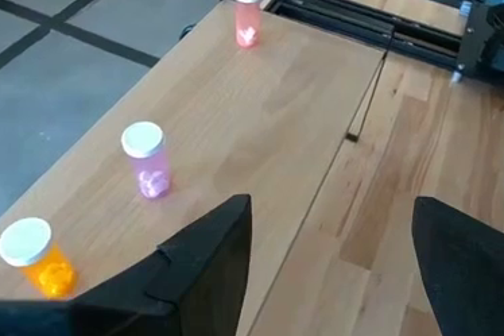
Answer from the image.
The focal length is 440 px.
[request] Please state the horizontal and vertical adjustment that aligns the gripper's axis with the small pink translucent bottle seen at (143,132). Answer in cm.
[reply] 11.7 centimeters left and 3.9 centimeters down
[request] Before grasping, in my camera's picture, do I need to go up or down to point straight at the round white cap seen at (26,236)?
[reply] Down
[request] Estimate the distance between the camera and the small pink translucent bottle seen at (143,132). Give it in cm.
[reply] 29.4 centimeters
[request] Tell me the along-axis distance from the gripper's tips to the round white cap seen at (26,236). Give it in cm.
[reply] 11.0 centimeters
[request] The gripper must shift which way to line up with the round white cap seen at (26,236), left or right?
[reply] Left
